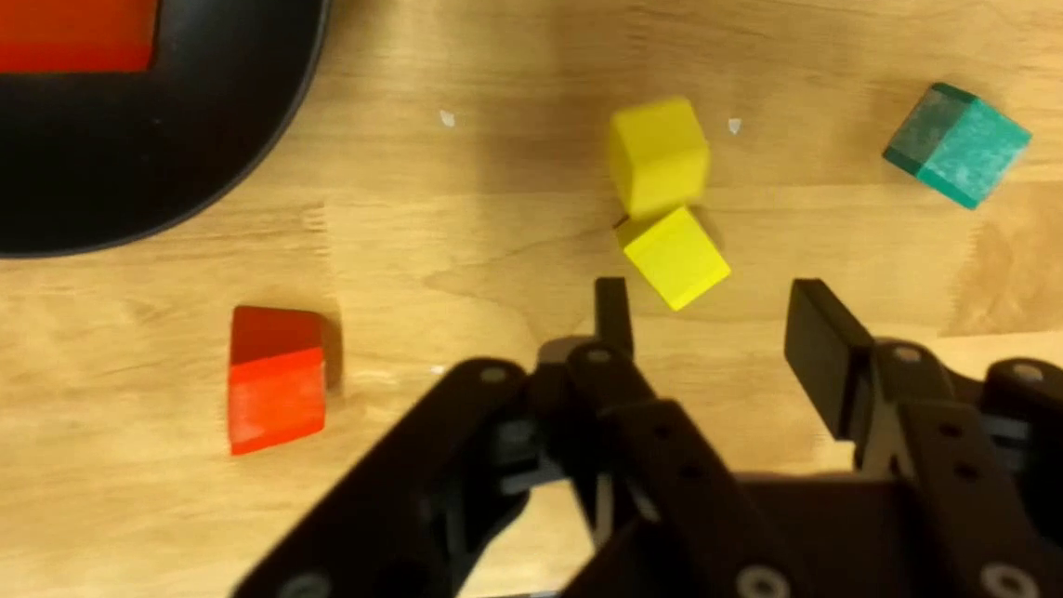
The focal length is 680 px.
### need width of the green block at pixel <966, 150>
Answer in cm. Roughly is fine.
4 cm

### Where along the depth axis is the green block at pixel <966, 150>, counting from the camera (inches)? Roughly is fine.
10 in

